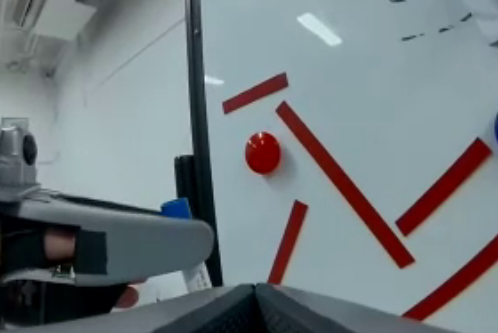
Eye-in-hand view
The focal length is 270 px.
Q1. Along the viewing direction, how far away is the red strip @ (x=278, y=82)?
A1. 7.3 in

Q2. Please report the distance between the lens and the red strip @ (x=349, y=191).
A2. 6.2 in

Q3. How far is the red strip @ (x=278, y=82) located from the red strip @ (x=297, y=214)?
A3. 3.7 in

